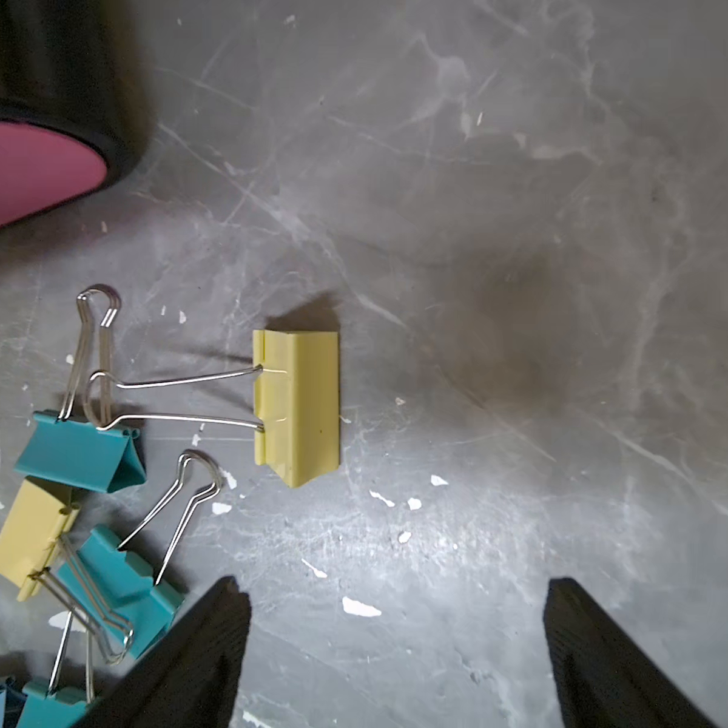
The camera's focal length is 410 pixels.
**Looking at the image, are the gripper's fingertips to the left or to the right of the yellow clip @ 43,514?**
right

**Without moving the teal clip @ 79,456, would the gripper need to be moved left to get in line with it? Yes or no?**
Yes

